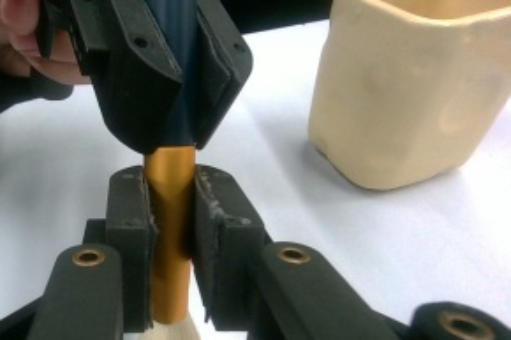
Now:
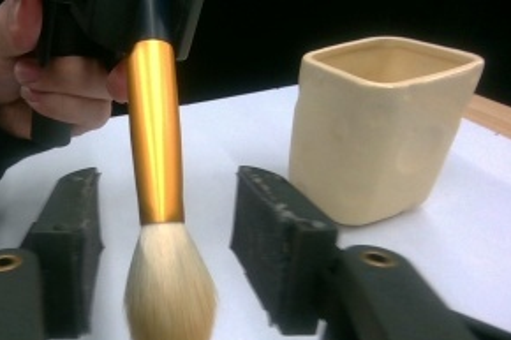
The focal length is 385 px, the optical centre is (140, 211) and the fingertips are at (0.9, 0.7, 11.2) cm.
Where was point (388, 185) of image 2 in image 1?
[425, 145]
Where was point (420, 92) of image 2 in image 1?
[484, 32]
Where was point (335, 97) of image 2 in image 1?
[374, 37]
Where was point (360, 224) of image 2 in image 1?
[386, 189]
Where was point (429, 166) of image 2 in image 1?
[477, 124]
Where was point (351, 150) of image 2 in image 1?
[387, 104]
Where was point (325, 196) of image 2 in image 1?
[349, 157]
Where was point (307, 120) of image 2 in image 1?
[336, 66]
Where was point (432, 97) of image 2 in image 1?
[498, 39]
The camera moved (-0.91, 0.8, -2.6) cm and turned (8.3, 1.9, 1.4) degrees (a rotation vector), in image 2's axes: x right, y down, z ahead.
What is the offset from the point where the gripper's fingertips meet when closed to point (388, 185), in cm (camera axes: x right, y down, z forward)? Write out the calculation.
Same point in image 1: (425, 145)
Lens distortion: small
Corrected for the turn = (425, 145) rotated by (-8.3, -1.9, -1.4) degrees = (401, 196)
Shift in x = 401 - 388 = 13 px
Pixels from centre = 401 - 140 = 261 px
Depth = (focal length * move right - pixels from centre * move ahead) / shift = (385 * (-0.91) - 261 * (-2.6)) / 13 = (-350.35 - (-678.6)) / 13 = 328.25 / 13 = 25.2 cm
Right of the camera: about 16.4 cm
Down from the camera: about -1.7 cm
Offset = (right, down, depth) - fingertips = (16.4, -1.7, 25.2) - (0.9, 0.7, 11.2) = (15.5, -2.4, 14.0) cm
If I closed now, would that point be between the fingertips? no
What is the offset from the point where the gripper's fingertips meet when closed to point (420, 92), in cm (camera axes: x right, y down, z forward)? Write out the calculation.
Same point in image 1: (484, 32)
Lens distortion: small
Corrected for the turn = (484, 32) rotated by (-8.3, -1.9, -1.4) degrees = (441, 92)
Shift in x = 441 - 420 = 21 px
Pixels from centre = 441 - 140 = 301 px
Depth = (focal length * move right - pixels from centre * move ahead) / shift = (385 * (-0.91) - 301 * (-2.6)) / 21 = (-350.35 - (-782.6)) / 21 = 432.25 / 21 = 20.6 cm
Right of the camera: about 15.2 cm
Down from the camera: about -6.4 cm
Offset = (right, down, depth) - fingertips = (15.2, -6.4, 20.6) - (0.9, 0.7, 11.2) = (14.3, -7.1, 9.4) cm
If I closed now, would that point be between the fingertips? no
